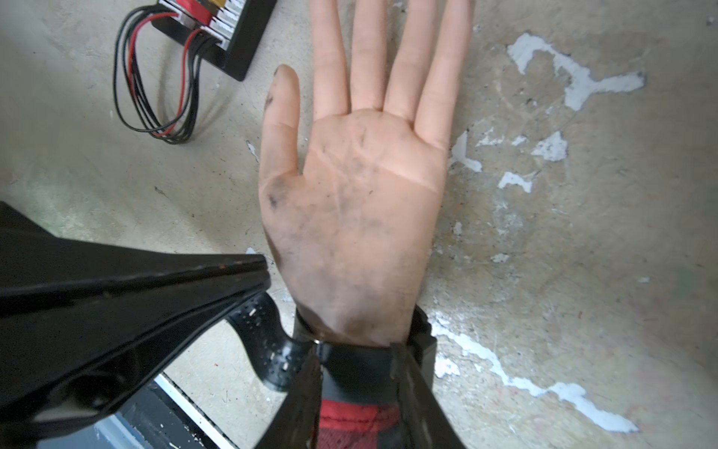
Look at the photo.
Guess how far the point at (188, 107) is from the lens. Reply in plain English. 16.4 cm, roughly.
Guess how far the point at (646, 64) is from the lens. Reply in plain English. 11.9 cm, roughly.
Guess how far the point at (414, 249) is from the lens. Reply in plain English. 10.7 cm, roughly.
